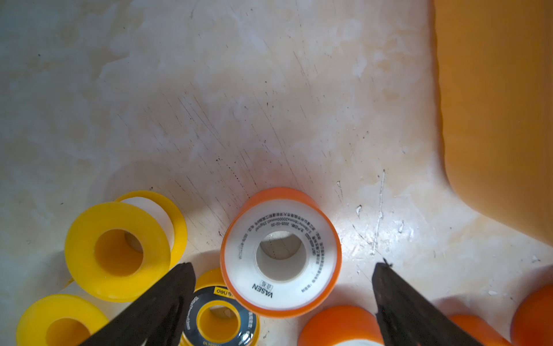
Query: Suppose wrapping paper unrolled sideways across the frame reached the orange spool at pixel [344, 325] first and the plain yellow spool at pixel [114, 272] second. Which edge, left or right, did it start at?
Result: Right.
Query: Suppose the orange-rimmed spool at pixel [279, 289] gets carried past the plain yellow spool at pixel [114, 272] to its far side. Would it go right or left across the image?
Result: Left.
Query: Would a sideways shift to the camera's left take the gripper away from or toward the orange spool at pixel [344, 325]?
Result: Away from.
